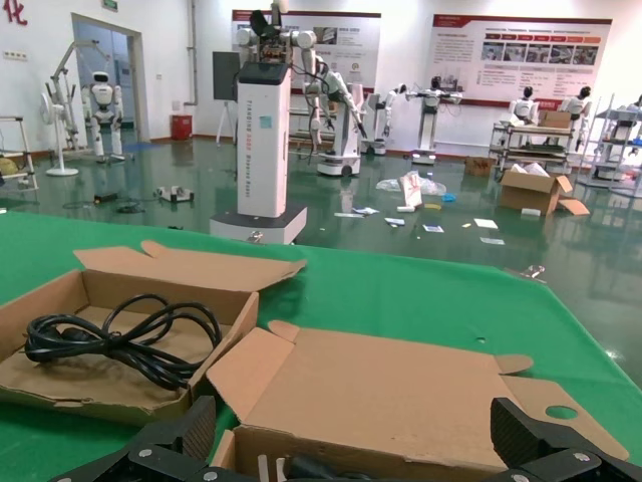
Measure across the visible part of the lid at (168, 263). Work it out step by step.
Actual size ~ 31.1 cm
Edges: (74, 251), (287, 278)
Size in pixels = sqrt((287 - 74)**2 + (278 - 251)**2) = 215 px
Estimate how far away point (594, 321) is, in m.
2.20
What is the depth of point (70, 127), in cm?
550.2
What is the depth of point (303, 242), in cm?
309.2
